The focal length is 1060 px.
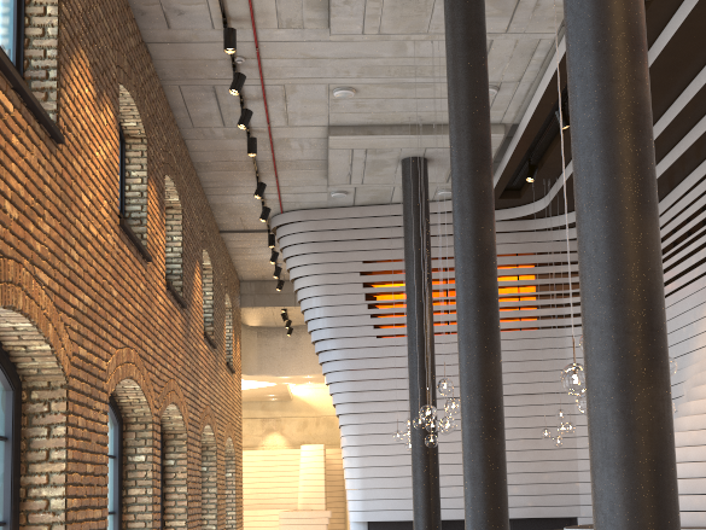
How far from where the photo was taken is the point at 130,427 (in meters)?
11.2

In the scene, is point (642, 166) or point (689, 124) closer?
point (642, 166)

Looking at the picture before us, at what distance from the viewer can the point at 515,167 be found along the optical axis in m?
15.4

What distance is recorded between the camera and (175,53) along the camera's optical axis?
11.7 m

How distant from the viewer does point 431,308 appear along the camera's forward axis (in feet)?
48.0

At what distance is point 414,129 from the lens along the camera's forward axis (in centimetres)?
1411

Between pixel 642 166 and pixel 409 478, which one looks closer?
pixel 642 166

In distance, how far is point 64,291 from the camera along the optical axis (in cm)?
750

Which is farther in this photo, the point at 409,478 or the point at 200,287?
the point at 409,478

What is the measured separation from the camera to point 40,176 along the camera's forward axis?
23.0 feet

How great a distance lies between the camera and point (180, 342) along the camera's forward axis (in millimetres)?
13554

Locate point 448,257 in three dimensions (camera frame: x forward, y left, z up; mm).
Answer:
(17834, -1598, 115)

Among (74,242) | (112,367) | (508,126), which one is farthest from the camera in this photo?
(508,126)

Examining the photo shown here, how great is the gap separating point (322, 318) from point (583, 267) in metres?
13.3

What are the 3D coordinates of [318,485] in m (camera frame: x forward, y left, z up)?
(32.16, 1.07, -6.75)

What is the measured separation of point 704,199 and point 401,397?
624 centimetres

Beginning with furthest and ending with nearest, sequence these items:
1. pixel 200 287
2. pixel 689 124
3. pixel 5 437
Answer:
pixel 200 287 → pixel 689 124 → pixel 5 437

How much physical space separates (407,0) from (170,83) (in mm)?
3491

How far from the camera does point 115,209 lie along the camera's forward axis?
948 centimetres

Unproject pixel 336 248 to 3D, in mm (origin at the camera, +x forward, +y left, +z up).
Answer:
(17949, 281, 276)

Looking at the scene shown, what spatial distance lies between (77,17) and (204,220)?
8686mm

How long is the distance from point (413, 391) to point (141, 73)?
5.71m

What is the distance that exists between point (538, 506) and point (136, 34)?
34.1 feet
